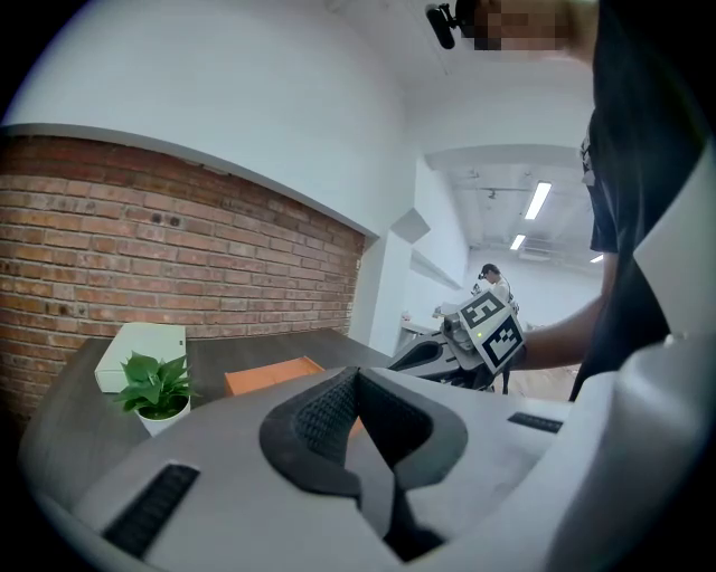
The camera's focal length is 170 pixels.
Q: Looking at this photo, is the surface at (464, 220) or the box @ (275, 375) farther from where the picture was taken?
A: The surface at (464, 220).
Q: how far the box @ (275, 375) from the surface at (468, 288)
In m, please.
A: Around 5.80 m.
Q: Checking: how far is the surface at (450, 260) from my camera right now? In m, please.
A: Around 2.94 m.
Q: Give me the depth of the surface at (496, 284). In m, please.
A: Around 1.79 m.
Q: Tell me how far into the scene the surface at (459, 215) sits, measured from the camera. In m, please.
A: Around 3.28 m.
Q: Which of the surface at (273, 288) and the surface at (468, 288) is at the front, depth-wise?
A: The surface at (273, 288).
